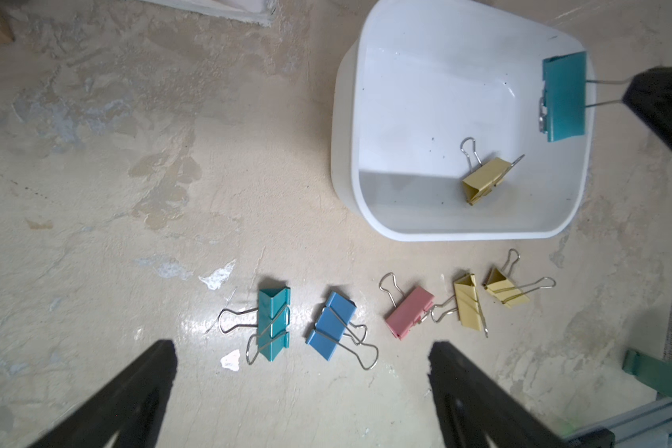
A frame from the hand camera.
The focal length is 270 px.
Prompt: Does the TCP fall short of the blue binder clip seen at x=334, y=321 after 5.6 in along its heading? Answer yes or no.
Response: no

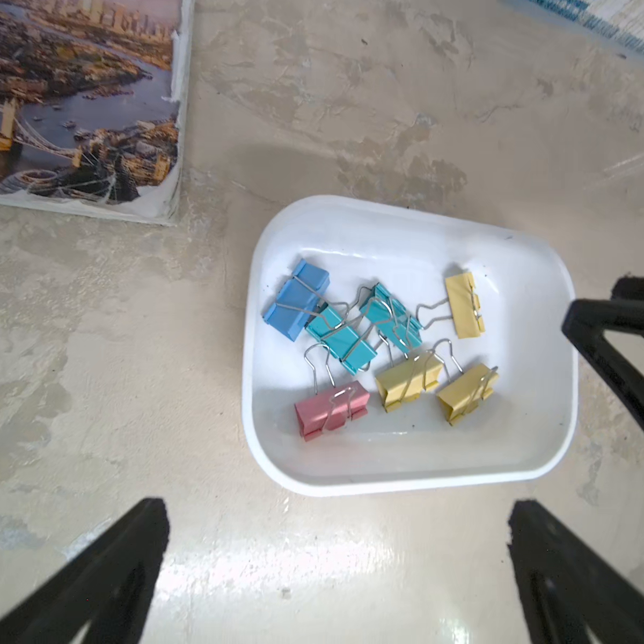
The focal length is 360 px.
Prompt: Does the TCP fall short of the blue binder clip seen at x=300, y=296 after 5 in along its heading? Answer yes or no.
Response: yes

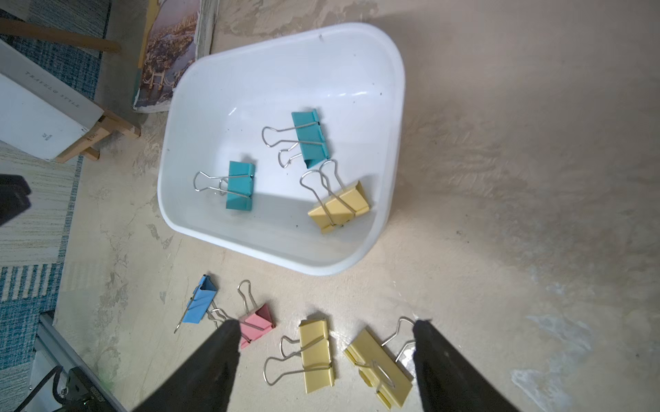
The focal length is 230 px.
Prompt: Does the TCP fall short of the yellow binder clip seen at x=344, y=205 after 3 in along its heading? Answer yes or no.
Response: yes

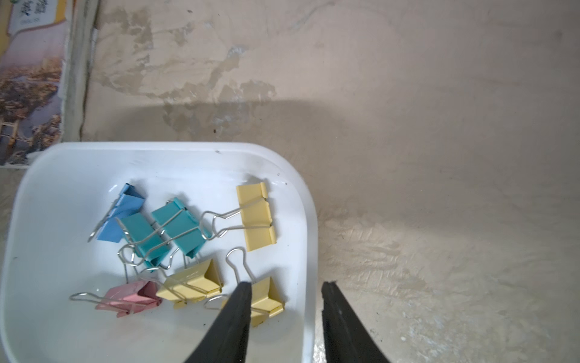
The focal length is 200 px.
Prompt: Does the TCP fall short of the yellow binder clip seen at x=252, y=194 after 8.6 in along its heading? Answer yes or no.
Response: no

